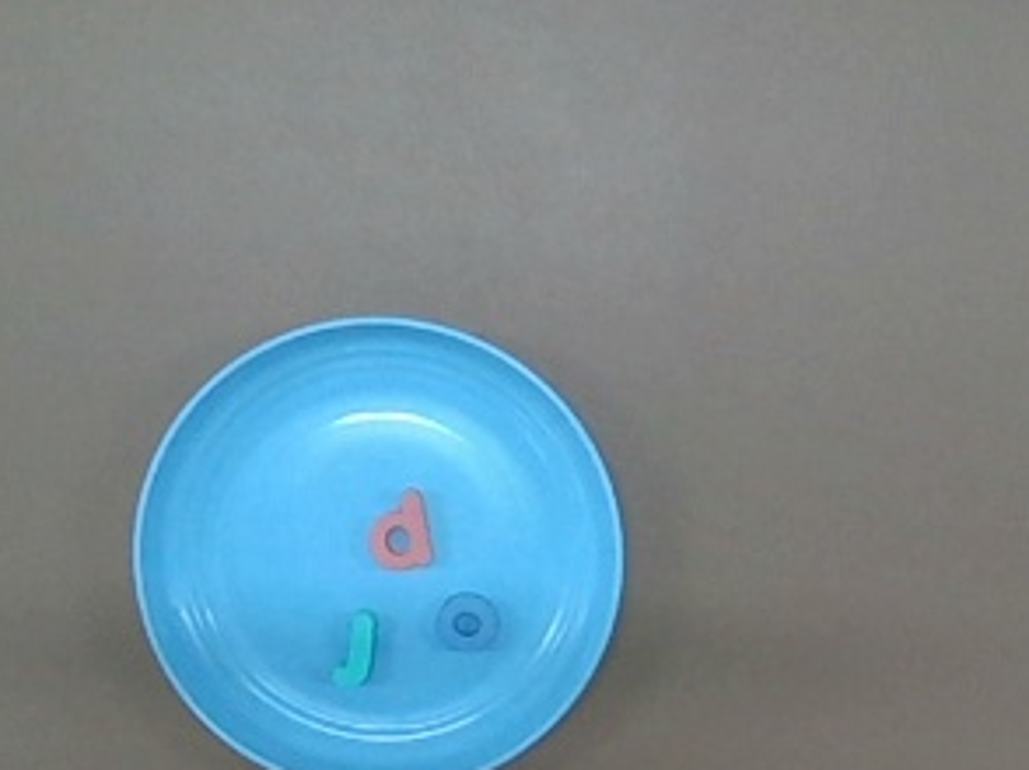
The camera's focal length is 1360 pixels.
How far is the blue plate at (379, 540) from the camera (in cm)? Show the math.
Actual size ~ 19.8 cm
Edge pixels: (134, 556), (621, 556)
Size in the image = 621 - 134 = 487 px
Distance = focal length * actual size / size in the image = 1360 * 19.8 / 487 = 55.3 cm
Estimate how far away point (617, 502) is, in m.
0.583
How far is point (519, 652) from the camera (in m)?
0.581
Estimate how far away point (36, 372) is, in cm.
55.9
